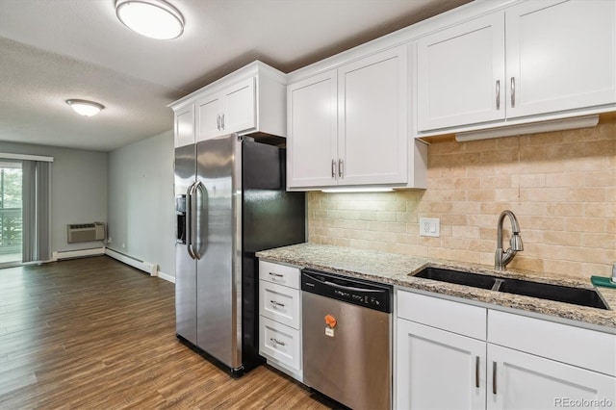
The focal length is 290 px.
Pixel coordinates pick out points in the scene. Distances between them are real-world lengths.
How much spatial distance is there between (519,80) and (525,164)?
499 mm

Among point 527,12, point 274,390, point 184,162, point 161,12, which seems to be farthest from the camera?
point 184,162

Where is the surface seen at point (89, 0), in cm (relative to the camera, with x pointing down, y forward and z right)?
(-114, 161, -122)

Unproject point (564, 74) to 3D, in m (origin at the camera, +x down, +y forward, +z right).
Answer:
(-0.60, 1.34, 1.18)

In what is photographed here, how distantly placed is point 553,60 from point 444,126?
532mm

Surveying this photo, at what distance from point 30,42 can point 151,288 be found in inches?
132

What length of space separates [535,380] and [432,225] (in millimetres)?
1010

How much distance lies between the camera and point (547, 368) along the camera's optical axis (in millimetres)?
1168

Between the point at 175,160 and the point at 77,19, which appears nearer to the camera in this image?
the point at 77,19

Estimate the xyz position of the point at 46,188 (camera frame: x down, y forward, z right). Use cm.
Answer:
(-35, 605, -545)

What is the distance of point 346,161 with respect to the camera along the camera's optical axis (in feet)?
6.74

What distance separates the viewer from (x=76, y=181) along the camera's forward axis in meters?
6.55

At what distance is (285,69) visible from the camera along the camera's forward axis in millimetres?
2568

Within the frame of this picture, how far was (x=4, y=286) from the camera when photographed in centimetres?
443

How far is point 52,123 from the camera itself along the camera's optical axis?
14.3 ft

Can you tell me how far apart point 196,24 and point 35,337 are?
3.28 metres

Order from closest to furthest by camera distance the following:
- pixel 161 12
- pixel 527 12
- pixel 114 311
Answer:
pixel 527 12 < pixel 161 12 < pixel 114 311

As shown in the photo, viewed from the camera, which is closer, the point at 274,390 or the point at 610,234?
the point at 610,234

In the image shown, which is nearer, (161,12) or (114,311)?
(161,12)

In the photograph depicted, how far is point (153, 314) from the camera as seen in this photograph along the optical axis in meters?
3.40

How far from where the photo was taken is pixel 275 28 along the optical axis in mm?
1937

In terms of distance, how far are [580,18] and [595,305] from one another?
51.5 inches

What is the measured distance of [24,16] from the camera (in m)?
1.76
